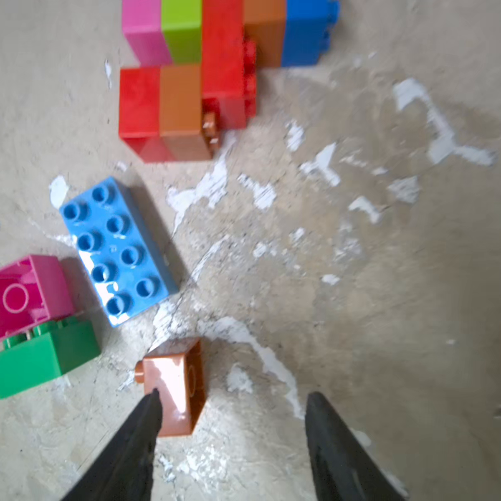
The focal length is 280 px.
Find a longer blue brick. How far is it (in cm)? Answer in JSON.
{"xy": [119, 253], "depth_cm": 13.8}
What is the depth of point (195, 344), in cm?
14.5
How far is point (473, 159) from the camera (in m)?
0.14
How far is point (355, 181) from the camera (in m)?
0.15
